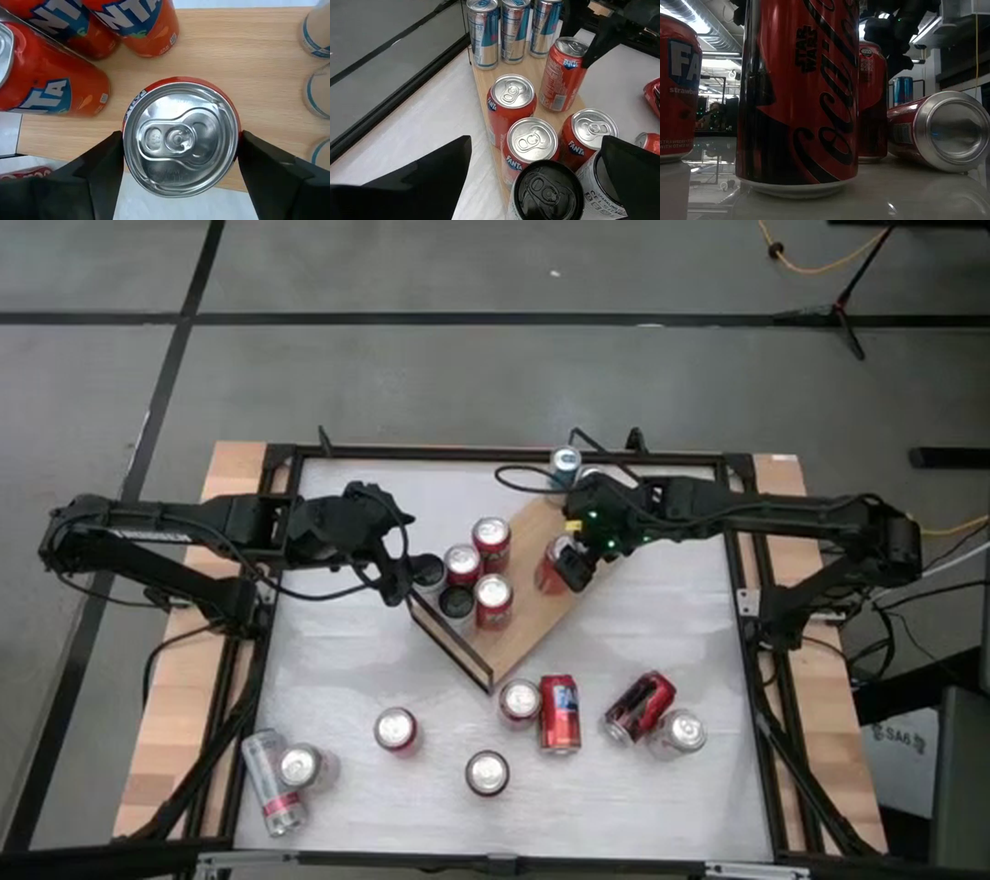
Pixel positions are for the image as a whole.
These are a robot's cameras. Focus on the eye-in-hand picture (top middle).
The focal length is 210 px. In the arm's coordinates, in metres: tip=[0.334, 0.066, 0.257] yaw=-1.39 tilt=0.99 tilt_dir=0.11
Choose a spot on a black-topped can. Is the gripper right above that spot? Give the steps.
Black-topped can: at (546, 189)
Going straight down, the gripper lands at: (521, 180)
Error right in the image ≈ 0.019 m
Error up in the image ≈ -0.007 m
Image right, in the arm's axes = (cos(yaw), sin(yaw)) = (cos(-1.39), sin(-1.39)) = (0.180, -0.984)
Image up, in the arm's axes = (-sin(yaw), cos(yaw)) = (0.984, 0.180)
Move = error right × image right + error up × image up = 0.019 × (0.180, -0.984) + (-0.007) × (0.984, 0.180) = (-0.003, -0.020) m
New position = tip + move = (0.334, 0.066) + (-0.003, -0.020) = (0.331, 0.046) m
Distance to move = √((-0.003)² + (-0.020)²) = 0.02022 m
Lined up (within 0.02 m)? 0.02022 ≥ 0.02, so no
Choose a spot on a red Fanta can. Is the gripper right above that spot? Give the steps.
Red Fanta can: at (529, 140)
Going straight down, the gripper lands at: (521, 180)
Error right in the image ≈ 0.013 m
Error up in the image ≈ 0.051 m
Image right, in the arm's axes = (cos(yaw), sin(yaw)) = (cos(-1.39), sin(-1.39)) = (0.180, -0.984)
Image up, in the arm's axes = (-sin(yaw), cos(yaw)) = (0.984, 0.180)
Move = error right × image right + error up × image up = 0.013 × (0.180, -0.984) + 0.051 × (0.984, 0.180) = (0.053, -0.004) m
New position = tip + move = (0.334, 0.066) + (0.053, -0.004) = (0.387, 0.062) m
Distance to move = √(0.053² + (-0.004)²) = 0.053 m
Lined up (within 0.02 m)? 0.053 ≥ 0.02, so no
